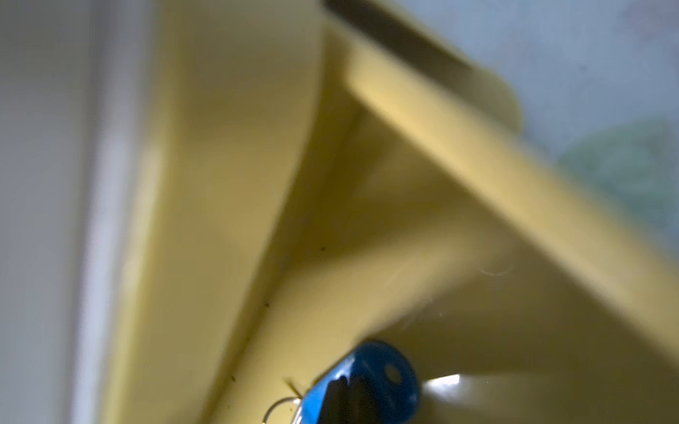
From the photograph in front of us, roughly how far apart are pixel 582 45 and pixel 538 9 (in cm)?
1.1

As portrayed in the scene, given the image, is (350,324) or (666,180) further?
(350,324)

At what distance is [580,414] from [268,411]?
4.32 inches

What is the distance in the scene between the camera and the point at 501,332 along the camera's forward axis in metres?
0.07

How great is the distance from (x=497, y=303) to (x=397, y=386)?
1.45 inches

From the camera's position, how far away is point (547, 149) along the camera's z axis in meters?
0.07

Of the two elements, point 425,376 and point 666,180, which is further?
point 425,376

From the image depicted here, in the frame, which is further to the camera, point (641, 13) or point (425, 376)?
point (425, 376)

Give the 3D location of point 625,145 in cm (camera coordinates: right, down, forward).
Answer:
(5.3, -1.2, 6.0)

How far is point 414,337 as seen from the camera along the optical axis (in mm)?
90

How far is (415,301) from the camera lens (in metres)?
0.09

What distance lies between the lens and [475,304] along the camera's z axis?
7.8cm

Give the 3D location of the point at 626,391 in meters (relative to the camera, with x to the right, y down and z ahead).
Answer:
(0.055, 0.032, 0.063)

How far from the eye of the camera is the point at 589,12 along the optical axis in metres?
0.06

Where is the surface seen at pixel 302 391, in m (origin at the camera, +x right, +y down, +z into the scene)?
(-0.013, 0.061, 0.121)

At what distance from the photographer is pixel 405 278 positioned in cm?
8.8

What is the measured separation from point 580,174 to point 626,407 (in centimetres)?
4.2

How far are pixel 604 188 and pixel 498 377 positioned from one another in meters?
0.04

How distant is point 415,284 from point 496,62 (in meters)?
0.05

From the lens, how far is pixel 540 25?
66 mm

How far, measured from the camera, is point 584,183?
6.4 cm
